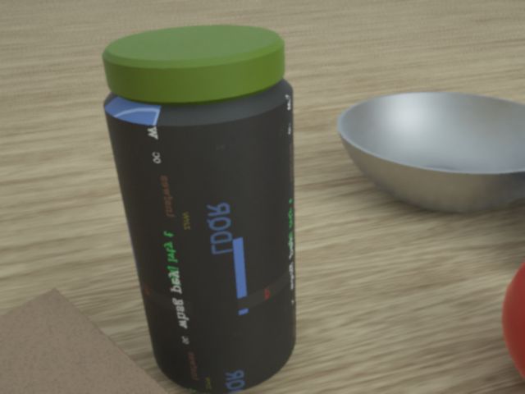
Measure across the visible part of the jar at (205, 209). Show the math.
Actual span ≈ 6.7 cm
Edge pixels: (125, 212), (294, 206)
Span in the image = √((294 − 125)² + (212 − 206)²) = 169 px
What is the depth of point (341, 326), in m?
0.26
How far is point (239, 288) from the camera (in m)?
0.20
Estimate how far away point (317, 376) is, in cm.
23.6
